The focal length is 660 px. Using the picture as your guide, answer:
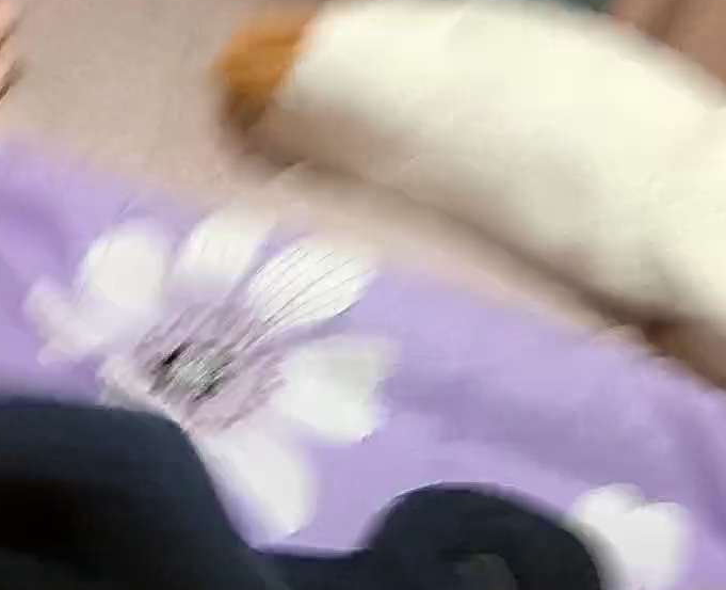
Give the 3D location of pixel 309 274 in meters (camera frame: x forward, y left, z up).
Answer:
(0.402, 0.032, 0.013)

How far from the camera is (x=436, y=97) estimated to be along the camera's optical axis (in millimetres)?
413

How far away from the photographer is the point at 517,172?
1.323ft

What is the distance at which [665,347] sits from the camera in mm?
398

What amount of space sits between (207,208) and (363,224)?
0.11m

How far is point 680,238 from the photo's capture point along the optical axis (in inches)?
15.00

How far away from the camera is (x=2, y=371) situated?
34.4cm

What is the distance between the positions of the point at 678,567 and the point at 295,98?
0.38 meters

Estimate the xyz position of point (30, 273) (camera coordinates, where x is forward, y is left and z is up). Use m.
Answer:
(0.386, 0.213, 0.020)

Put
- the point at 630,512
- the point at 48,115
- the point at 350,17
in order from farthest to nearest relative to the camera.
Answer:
1. the point at 48,115
2. the point at 350,17
3. the point at 630,512

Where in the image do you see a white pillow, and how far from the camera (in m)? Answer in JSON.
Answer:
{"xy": [601, 180], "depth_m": 0.392}

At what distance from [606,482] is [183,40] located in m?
0.66

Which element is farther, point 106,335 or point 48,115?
point 48,115

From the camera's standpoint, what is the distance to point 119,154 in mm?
476

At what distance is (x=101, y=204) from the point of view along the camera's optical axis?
41.3cm

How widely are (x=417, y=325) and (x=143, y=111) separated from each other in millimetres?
330

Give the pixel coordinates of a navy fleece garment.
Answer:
(143,544)

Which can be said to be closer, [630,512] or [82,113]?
[630,512]

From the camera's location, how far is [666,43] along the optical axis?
3.043 feet
